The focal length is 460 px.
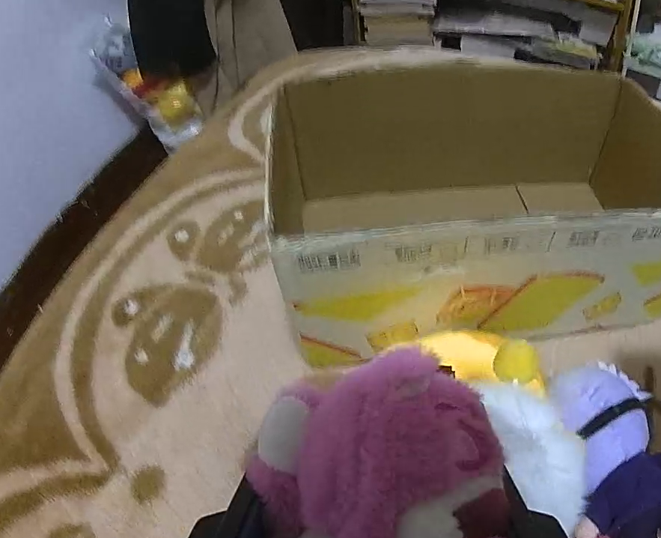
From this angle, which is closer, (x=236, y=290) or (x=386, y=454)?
(x=386, y=454)

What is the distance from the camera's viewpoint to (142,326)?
12.44 inches

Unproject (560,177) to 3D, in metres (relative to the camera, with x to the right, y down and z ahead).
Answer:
(0.183, -0.081, 0.339)

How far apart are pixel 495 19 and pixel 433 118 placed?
98.0cm

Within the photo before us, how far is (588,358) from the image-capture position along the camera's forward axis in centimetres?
24.9

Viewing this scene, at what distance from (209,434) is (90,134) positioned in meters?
1.131

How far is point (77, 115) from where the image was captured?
3.378 ft

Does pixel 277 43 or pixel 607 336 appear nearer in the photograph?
pixel 607 336

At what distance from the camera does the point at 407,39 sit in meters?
1.088

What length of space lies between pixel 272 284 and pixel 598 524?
243 mm

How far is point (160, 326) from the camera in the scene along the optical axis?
12.35 inches

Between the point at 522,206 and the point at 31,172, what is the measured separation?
109.3cm

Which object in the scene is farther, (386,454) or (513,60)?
(513,60)

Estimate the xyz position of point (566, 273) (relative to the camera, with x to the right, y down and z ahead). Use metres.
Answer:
(0.116, -0.001, 0.210)

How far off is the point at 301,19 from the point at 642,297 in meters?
1.122

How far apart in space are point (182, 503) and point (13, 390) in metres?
0.193

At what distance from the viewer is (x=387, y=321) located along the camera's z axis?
23.2 cm

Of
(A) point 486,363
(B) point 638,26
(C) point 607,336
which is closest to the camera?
(A) point 486,363

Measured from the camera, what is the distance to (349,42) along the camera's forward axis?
1.162m

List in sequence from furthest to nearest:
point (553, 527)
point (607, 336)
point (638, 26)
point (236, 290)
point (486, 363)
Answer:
point (638, 26), point (236, 290), point (607, 336), point (486, 363), point (553, 527)

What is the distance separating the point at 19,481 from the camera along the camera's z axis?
242 mm

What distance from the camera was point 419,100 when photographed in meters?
0.287

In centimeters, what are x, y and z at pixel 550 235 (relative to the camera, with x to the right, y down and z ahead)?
(9.4, -1.7, 18.5)
